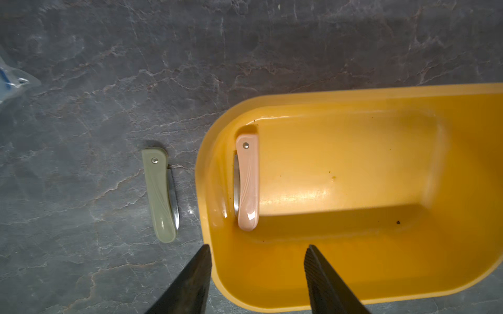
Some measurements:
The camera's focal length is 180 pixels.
Is the gripper pointing at the fruit knife at (247, 185) tightly enough, meaning within 3 cm?

Yes

Where is the storage box at (272, 272) left-right relative to the gripper fingers, and how far, in centimetres?

About 1.6 cm to the right.

Give the depth of the storage box at (272, 272) relative to the camera. Measure in centimetres.

It's roughly 15.9 cm from the lens.

